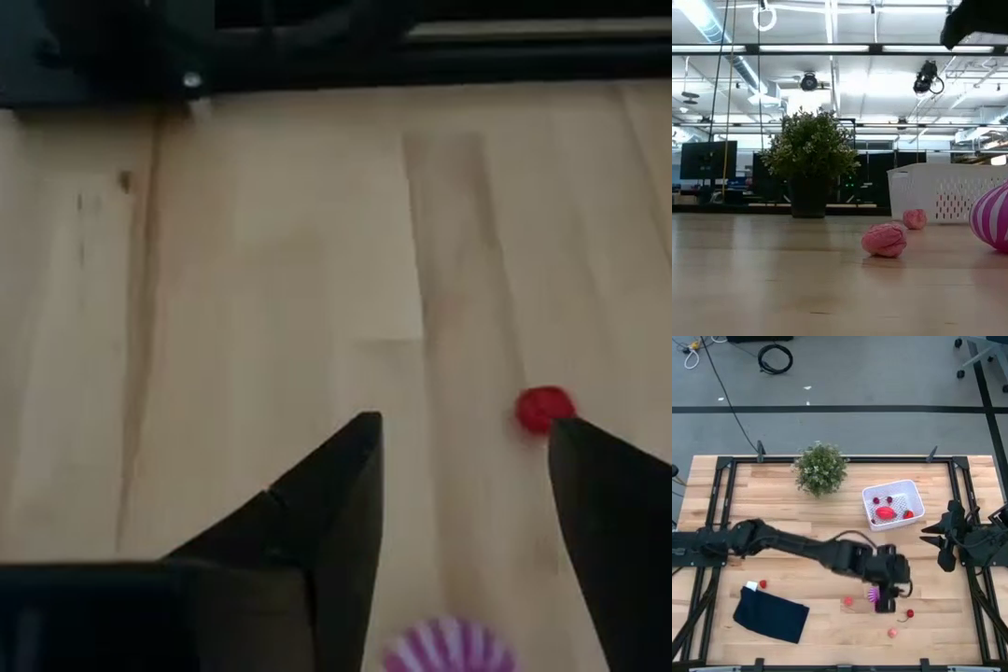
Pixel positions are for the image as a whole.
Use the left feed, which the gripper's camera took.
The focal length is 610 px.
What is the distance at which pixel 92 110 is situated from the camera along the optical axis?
1.193 feet

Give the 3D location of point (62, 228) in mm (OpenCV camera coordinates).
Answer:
(-139, -55, 331)

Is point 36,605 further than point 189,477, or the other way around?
point 189,477

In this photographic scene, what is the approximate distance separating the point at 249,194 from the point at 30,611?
31.2 cm

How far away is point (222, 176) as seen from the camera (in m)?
0.341

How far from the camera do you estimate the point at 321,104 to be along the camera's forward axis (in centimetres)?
36.0

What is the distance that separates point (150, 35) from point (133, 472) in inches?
9.02

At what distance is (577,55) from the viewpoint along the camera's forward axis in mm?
352

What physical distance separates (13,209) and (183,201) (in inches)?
3.42

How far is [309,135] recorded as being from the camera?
35.0 cm

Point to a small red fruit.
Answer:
(546, 409)

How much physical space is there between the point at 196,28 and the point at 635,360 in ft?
0.957

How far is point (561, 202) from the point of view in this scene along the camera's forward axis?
0.323 m

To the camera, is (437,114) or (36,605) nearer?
(36,605)

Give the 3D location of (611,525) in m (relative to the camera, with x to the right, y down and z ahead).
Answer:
(0.037, 0.026, 0.077)

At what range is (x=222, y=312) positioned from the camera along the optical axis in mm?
306

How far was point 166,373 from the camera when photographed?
0.294 m

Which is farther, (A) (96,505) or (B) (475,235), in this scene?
(B) (475,235)
